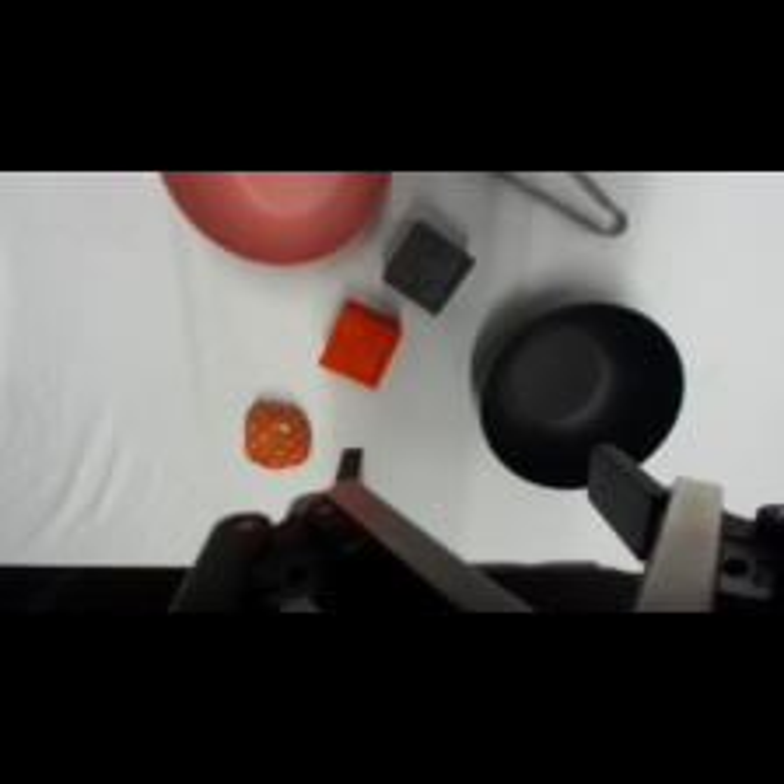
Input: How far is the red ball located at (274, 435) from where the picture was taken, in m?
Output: 0.403
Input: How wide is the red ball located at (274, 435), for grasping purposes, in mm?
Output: 60
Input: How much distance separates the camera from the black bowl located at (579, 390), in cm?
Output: 42.6
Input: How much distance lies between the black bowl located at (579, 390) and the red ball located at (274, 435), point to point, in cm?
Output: 30.4
